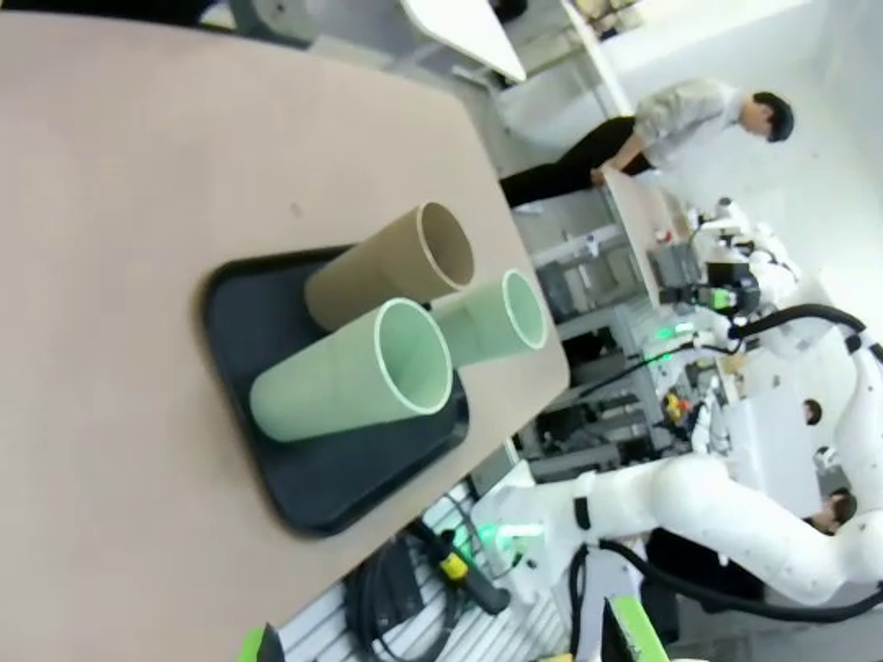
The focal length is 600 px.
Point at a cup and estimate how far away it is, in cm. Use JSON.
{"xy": [416, 260], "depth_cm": 49.8}
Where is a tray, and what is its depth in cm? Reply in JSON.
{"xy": [324, 481], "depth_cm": 54.8}
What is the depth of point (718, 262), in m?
0.82
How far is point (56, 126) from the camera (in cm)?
39.4
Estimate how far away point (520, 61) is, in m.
3.48
